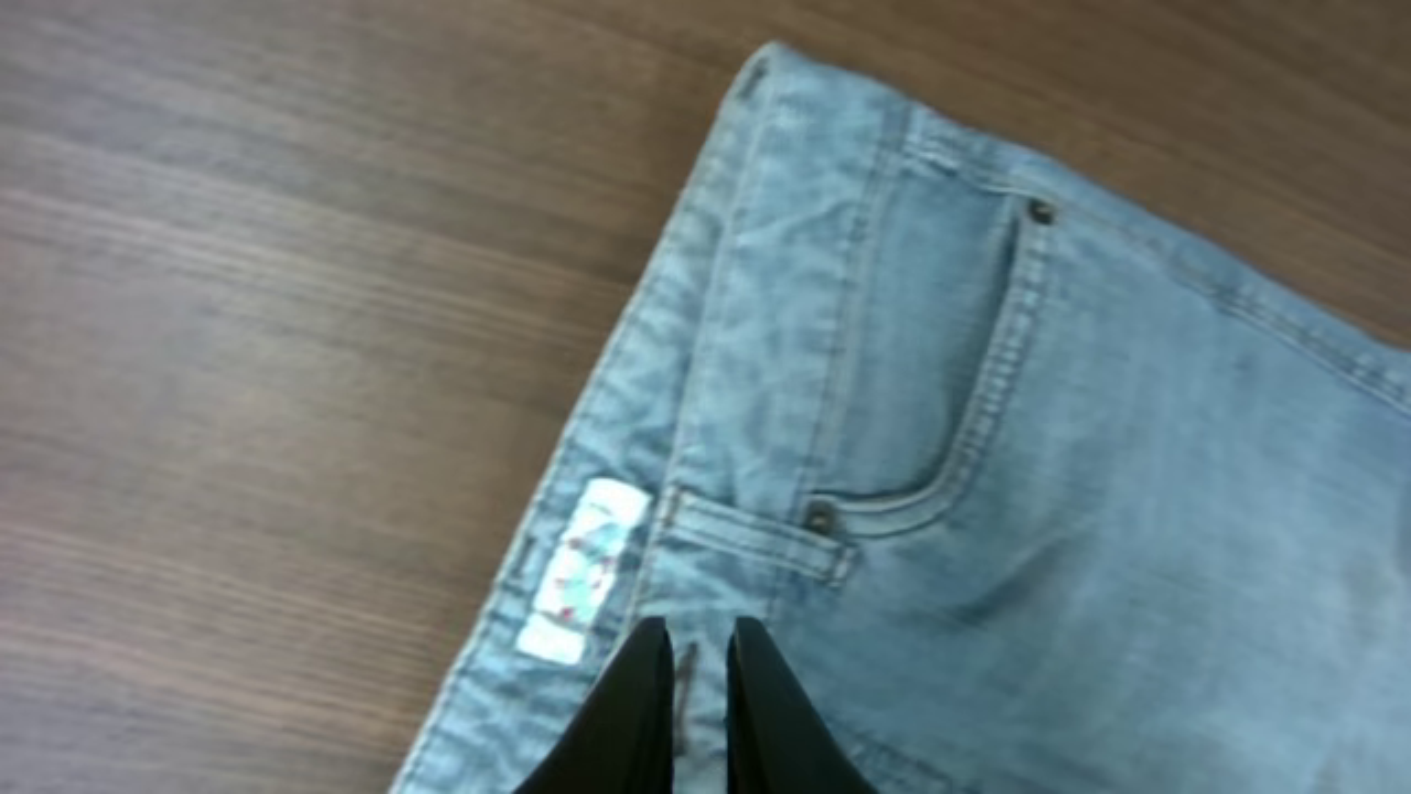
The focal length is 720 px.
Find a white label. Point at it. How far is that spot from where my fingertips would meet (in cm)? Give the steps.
Where the fingertips would meet: pixel (699, 652), depth ~ 9.5 cm
White label: pixel (578, 578), depth ~ 19.3 cm
Ahead = object depth - fingertip depth = 19.3 - 9.5 = 9.8 cm
Right of the fingertips ~ -3.3 cm
Down from the fingertips ~ 1.5 cm
Total distance = sqrt(ahead**2 + right**2 + down**2) = sqrt(9.8**2 + (-3.3)**2 + 1.5**2) = 10.4 cm
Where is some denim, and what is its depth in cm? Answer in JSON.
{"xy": [995, 442], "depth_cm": 22.1}
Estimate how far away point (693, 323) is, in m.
0.200
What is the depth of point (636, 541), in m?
0.194
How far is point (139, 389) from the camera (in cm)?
17.8
